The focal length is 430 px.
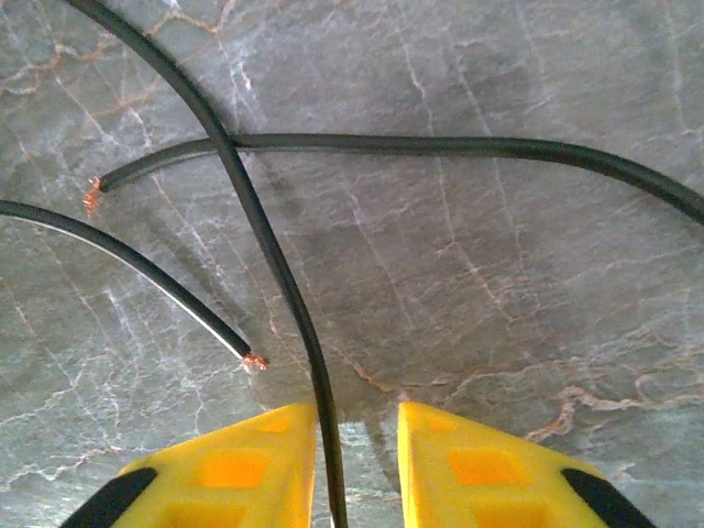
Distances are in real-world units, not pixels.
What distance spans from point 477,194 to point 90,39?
7.9cm

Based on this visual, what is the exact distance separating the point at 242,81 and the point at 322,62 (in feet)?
0.051

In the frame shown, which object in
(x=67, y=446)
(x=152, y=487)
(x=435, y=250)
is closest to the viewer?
(x=152, y=487)

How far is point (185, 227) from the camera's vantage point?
0.295ft

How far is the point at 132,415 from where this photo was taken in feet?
0.354

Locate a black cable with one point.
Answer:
(266,251)

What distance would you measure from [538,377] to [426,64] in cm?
6.4

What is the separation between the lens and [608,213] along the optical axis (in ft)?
0.246

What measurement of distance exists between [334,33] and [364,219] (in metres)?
0.033

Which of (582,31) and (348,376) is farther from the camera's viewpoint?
(348,376)

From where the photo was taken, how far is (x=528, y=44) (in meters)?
0.070

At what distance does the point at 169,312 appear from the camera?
97 millimetres

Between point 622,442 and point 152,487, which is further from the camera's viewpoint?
point 622,442

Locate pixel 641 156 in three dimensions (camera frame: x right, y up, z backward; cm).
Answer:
(4.8, 1.7, -7.2)

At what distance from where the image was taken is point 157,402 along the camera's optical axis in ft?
0.345

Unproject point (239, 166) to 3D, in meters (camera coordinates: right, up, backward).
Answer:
(-0.022, 0.018, -0.082)

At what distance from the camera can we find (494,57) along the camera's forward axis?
0.233 ft

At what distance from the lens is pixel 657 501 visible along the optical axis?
89mm
